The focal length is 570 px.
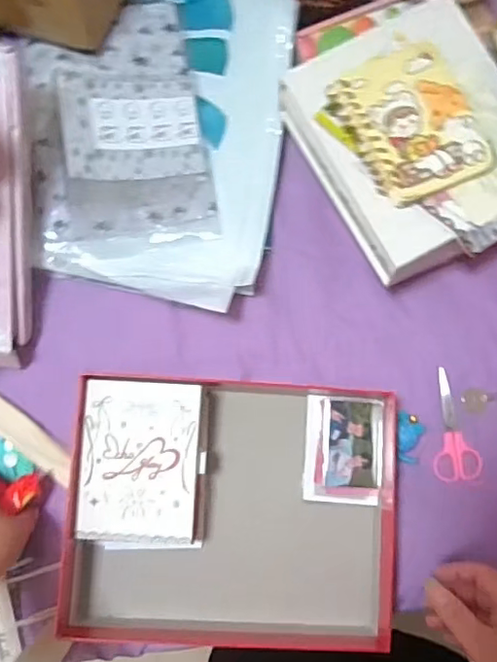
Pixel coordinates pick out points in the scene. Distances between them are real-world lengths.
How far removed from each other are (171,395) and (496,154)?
14.66 inches

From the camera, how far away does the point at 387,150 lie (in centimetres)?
51.3

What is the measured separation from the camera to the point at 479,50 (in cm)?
55.7

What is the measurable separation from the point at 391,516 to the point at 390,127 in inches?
13.92

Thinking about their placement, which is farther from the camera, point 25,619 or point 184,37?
point 184,37

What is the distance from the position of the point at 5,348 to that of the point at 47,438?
0.323 feet

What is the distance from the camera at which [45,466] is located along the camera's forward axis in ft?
1.864

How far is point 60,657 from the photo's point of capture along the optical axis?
1.770ft

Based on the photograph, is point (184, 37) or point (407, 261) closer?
point (407, 261)

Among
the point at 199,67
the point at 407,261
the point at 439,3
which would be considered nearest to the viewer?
the point at 407,261

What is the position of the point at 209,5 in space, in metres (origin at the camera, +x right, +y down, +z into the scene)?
(-0.041, -0.349, 0.654)

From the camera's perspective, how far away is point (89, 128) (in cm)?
60.7

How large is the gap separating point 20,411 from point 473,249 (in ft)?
1.544

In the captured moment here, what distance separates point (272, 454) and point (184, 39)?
45.8 centimetres

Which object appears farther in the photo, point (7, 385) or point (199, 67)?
point (199, 67)

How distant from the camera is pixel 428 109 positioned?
536mm

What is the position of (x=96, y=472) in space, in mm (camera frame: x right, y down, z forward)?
(-140, 133, 523)

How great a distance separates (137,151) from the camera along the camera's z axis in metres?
0.614

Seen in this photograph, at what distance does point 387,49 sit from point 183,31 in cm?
23.3

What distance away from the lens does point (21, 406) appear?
1.902ft

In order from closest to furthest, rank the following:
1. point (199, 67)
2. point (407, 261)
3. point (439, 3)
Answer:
point (407, 261)
point (439, 3)
point (199, 67)

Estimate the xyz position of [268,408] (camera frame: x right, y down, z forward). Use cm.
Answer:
(2.2, 8.2, 58.1)

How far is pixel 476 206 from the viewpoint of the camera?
1.707 ft
